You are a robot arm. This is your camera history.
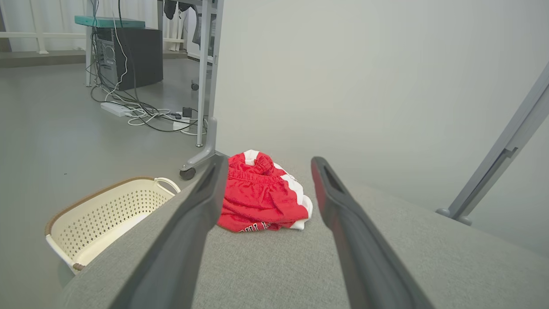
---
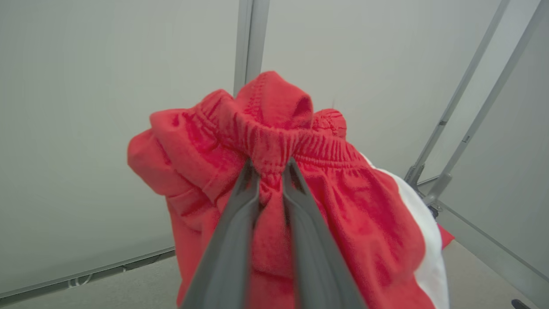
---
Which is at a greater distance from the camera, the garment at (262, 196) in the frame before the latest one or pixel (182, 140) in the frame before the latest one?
pixel (182, 140) in the frame before the latest one
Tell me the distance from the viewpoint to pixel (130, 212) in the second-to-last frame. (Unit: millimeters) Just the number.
723
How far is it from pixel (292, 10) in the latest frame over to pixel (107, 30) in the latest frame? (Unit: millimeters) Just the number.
378
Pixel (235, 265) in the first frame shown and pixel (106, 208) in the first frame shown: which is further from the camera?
pixel (106, 208) in the first frame shown
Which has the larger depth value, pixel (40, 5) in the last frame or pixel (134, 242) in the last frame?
pixel (134, 242) in the last frame
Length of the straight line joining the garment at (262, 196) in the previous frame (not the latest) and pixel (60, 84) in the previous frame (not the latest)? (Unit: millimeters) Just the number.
2310
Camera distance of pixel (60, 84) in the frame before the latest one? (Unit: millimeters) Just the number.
1715
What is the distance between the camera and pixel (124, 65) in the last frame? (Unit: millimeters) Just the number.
413
